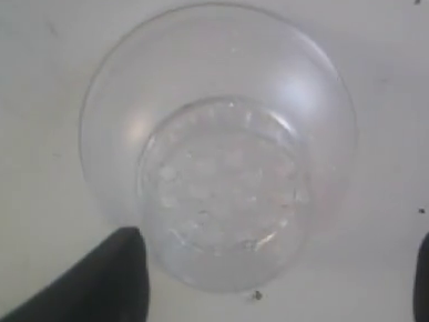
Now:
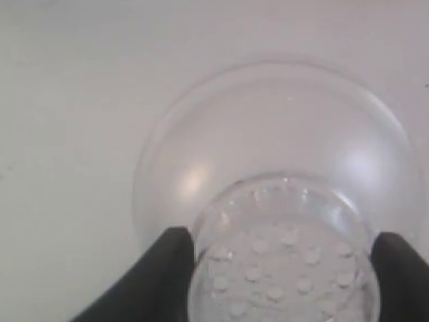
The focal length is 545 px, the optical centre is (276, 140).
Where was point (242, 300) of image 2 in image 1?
moved
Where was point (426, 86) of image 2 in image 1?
[261, 36]
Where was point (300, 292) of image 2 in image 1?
moved
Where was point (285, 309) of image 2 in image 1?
moved
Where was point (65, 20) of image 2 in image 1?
out of view
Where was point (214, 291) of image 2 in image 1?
moved
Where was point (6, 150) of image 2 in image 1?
out of view
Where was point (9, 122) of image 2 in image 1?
out of view
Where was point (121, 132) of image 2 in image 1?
out of view
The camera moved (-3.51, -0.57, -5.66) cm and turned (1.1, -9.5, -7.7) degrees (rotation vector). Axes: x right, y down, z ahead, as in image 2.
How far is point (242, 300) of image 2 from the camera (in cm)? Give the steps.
Same point in image 1: it moved, so can't triangulate
Depth ≈ 9.1 cm
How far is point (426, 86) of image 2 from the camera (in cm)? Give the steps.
Same point in image 1: (261, 36)
Lens distortion: small
Without the rotation = (261, 36) rotated by (-1.1, 9.5, 7.7) degrees = (365, 51)
Disparity in x = 365 - 426 = -61 px
Pixels from centre = 365 - 276 = 89 px
Depth = (focal length * move right - pixels from centre * move ahead) / disparity = (545 * (-3.51) - 89 * (-5.66)) / (-61) = (-1912.95 - (-503.74)) / (-61) = -1409.21 / (-61) = 23.1 cm
